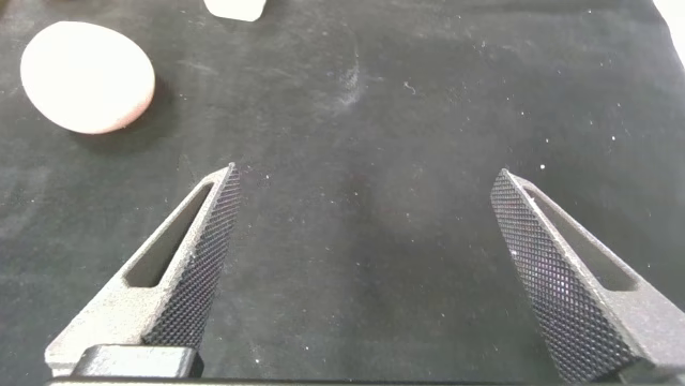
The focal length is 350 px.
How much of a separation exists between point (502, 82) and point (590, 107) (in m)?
0.09

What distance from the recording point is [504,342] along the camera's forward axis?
257 mm

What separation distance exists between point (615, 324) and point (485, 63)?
1.130 ft

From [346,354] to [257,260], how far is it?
0.343ft

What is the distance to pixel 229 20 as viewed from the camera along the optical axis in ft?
1.23

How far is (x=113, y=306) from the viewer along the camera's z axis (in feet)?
0.25

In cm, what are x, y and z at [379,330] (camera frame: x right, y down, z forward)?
(3.0, 10.1, 26.2)

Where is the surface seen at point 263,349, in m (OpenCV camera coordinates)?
(-0.057, 0.114, 0.260)

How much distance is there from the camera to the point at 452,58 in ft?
1.20

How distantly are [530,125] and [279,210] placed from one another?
0.815 ft

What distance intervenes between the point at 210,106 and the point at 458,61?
262 mm

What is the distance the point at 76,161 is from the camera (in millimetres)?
335

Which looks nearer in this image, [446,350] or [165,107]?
[446,350]

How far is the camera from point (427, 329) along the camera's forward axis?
262mm

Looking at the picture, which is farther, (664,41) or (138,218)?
(664,41)

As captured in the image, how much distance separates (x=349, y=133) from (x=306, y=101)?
0.192 ft

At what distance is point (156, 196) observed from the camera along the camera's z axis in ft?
1.08

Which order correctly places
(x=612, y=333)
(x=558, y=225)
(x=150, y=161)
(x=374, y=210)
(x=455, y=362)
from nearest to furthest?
1. (x=612, y=333)
2. (x=558, y=225)
3. (x=455, y=362)
4. (x=374, y=210)
5. (x=150, y=161)

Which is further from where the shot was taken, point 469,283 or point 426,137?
point 426,137

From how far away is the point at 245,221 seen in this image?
304 mm

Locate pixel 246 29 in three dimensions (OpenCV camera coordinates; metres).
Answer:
(-0.101, -0.180, 0.373)

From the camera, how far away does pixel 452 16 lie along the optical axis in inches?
14.77

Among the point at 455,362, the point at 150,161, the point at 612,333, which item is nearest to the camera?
the point at 612,333
